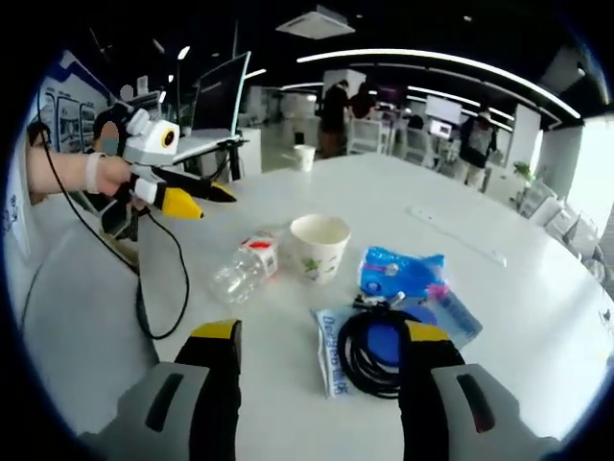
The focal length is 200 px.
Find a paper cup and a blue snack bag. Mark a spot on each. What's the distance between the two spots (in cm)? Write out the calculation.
Paper cup: at (318, 237), depth ≈ 28.6 cm
Blue snack bag: at (389, 273), depth ≈ 27.8 cm
Difference across the image ≈ 11.4 cm
Depth difference = 28.6 − 27.8 = 0.8 cm
Distance = √(difference across the image² + depth difference²) = √(11.4² + 0.8²) = 11.4 cm
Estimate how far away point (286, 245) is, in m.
0.30
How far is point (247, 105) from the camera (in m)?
3.70
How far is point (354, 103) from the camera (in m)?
2.60
